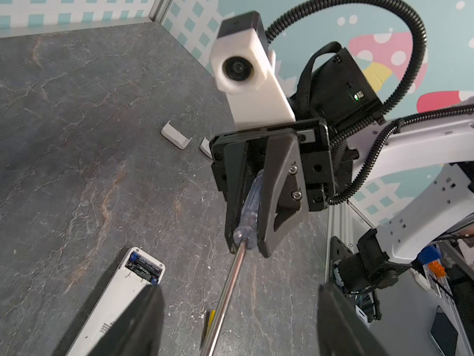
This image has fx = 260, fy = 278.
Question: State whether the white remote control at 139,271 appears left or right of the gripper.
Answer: Confirmed: left.

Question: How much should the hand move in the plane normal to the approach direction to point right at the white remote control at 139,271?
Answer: You'd move 11.9 cm left and 18.5 cm down.

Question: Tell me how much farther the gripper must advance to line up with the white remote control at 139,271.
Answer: The white remote control at 139,271: 17.0 cm.

